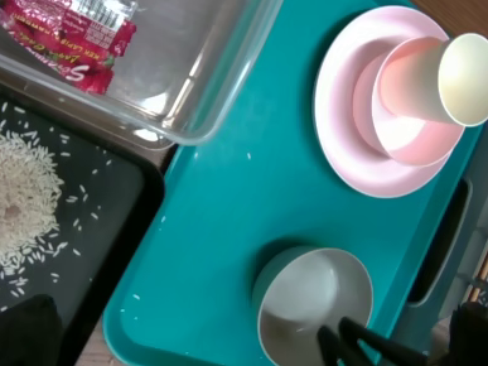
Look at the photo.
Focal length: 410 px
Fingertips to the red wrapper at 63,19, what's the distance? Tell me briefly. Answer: The straight-line distance between the gripper tips and the red wrapper at 63,19 is 241 millimeters.
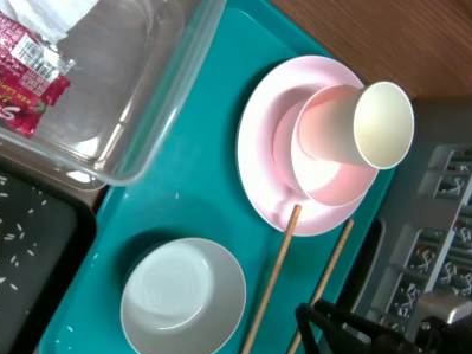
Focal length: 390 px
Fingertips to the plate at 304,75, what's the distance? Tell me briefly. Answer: The straight-line distance between the gripper tips and the plate at 304,75 is 370 millimeters.
